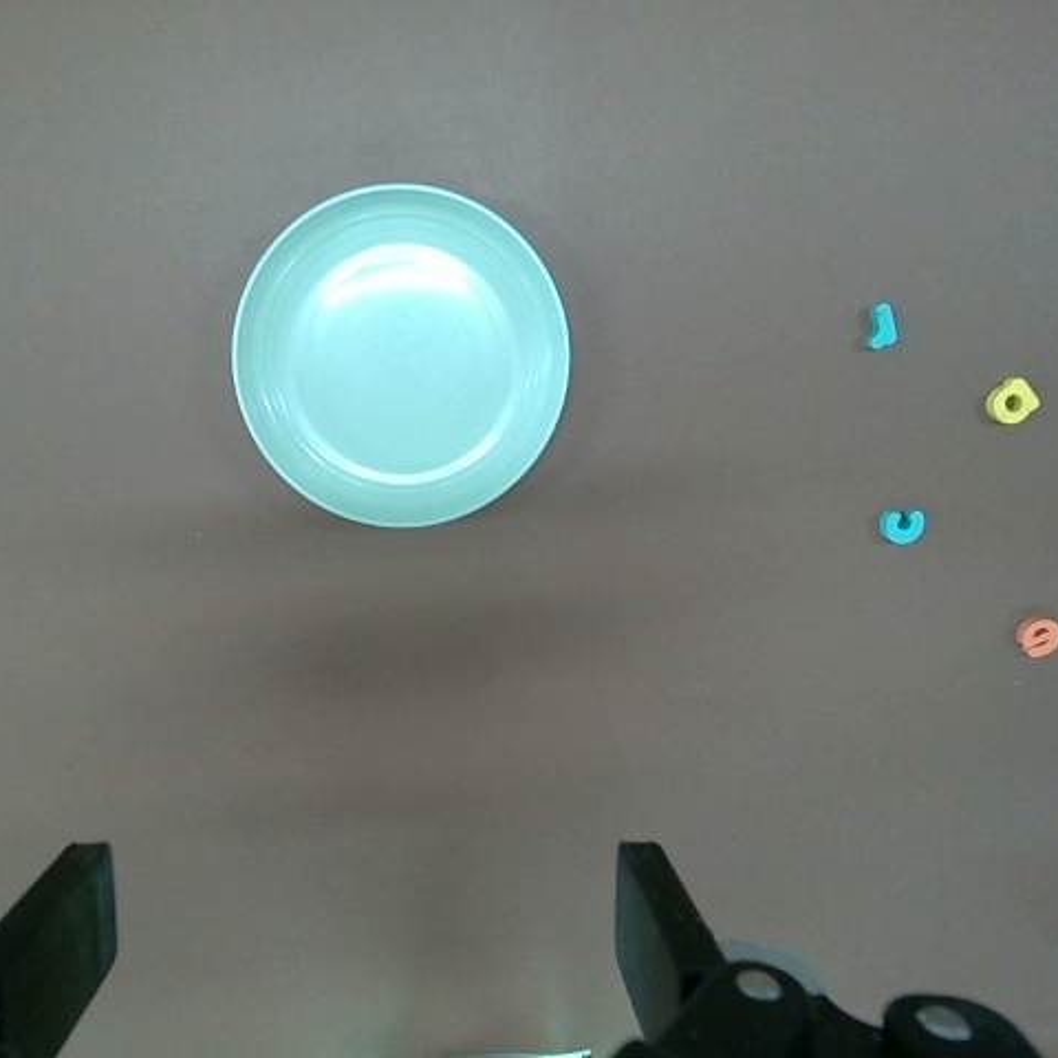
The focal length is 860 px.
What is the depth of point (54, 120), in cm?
48.8
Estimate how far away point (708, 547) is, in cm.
55.2
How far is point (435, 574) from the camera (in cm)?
55.5
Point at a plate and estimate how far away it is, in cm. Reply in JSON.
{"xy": [402, 342], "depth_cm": 51.4}
